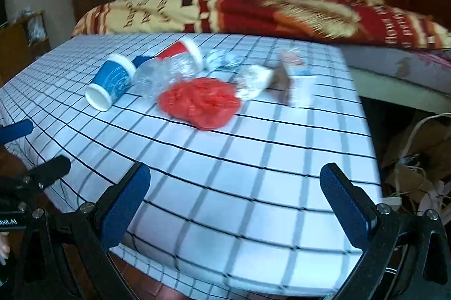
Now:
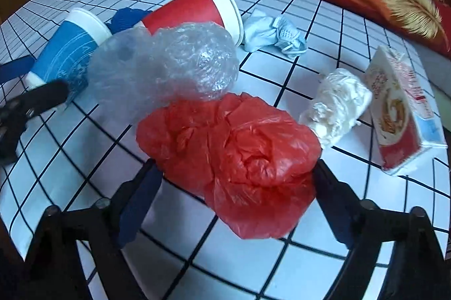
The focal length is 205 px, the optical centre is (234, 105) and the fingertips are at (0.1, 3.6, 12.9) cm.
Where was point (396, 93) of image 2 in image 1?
[283, 66]
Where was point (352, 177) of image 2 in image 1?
[265, 110]
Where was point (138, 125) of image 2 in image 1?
[158, 96]
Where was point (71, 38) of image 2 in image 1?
[114, 69]
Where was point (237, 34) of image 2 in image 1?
[201, 63]
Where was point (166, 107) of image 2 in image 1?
[171, 85]
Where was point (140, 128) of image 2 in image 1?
[160, 96]
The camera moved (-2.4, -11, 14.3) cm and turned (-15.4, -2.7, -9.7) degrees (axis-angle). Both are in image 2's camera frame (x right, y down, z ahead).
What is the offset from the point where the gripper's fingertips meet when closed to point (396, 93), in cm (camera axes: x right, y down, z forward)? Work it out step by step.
Match in image 1: (283, 66)
Lens distortion: too large to triangulate
Depth by eye ~ 12.1 cm
Right of the camera ~ 12.5 cm
Down from the camera ~ -0.9 cm
From the fingertips = (right, down, depth) - fingertips = (12.5, -0.9, 12.1) - (0.1, 3.6, 12.9) = (12.4, -4.5, -0.8) cm
If I closed now, would that point be between the fingertips? no
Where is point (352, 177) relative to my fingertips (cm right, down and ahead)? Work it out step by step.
Match in image 1: (265, 110)
Lens distortion: too large to triangulate
Depth by eye ~ 12.3 cm
Right of the camera ~ 8.5 cm
Down from the camera ~ 5.2 cm
From the fingertips = (right, down, depth) - fingertips = (8.5, 5.2, 12.3) - (0.1, 3.6, 12.9) = (8.4, 1.6, -0.6) cm
If I closed now, would that point be between the fingertips? no
